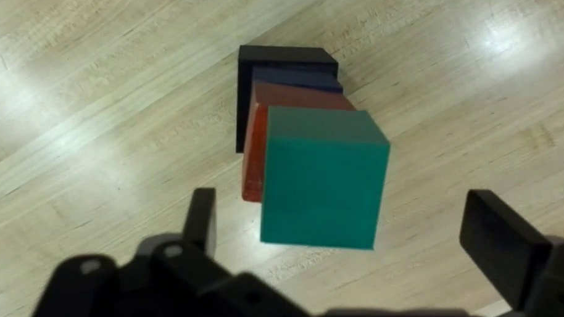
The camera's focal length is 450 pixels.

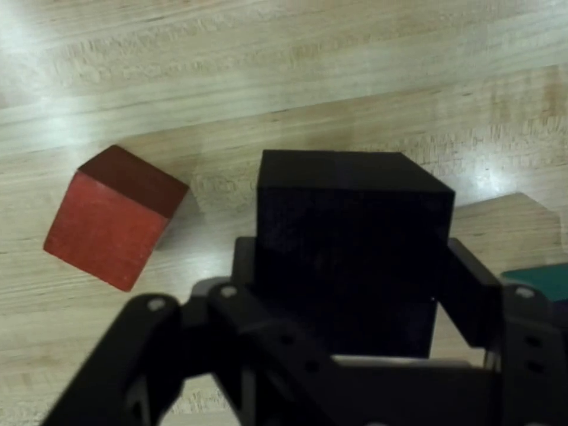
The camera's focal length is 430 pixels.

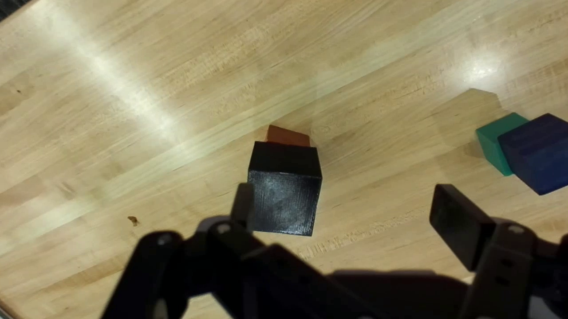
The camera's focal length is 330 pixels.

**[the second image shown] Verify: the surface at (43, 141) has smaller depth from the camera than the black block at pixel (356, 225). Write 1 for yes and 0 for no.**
0

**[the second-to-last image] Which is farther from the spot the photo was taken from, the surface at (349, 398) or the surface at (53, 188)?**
I think the surface at (53, 188).

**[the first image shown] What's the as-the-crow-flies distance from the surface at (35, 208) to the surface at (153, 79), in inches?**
The distance is about 7 inches.

